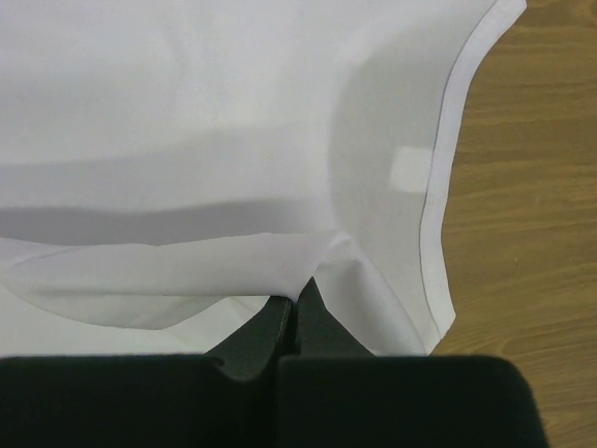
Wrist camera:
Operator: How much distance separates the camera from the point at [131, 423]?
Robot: Roughly 1.2 inches.
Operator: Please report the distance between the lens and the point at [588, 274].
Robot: Roughly 10.6 inches.
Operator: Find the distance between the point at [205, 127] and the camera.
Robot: Roughly 7.9 inches.
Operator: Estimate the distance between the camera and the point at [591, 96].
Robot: Roughly 9.1 inches.
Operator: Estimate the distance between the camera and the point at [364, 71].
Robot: Roughly 8.1 inches.
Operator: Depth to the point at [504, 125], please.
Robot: Roughly 8.9 inches.
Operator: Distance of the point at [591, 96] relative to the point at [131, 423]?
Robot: Roughly 11.3 inches.
